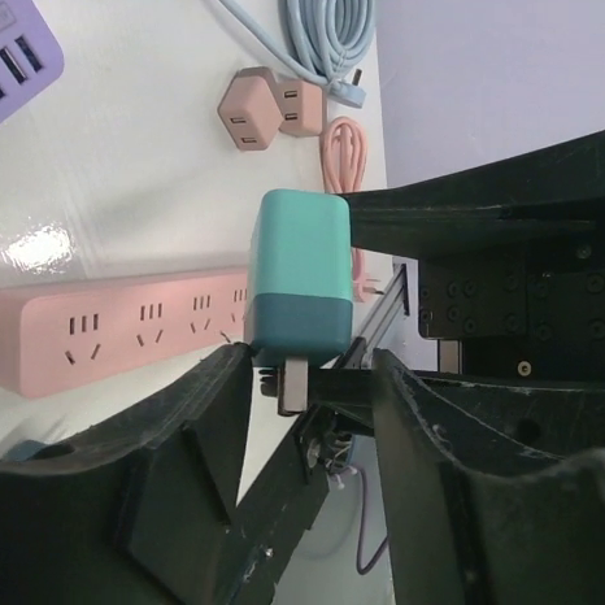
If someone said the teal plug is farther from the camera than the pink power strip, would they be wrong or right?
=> wrong
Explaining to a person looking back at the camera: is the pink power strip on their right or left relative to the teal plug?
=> right
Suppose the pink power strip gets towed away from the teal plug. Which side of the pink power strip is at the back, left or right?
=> right
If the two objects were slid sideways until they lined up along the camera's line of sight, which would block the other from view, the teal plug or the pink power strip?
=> the teal plug
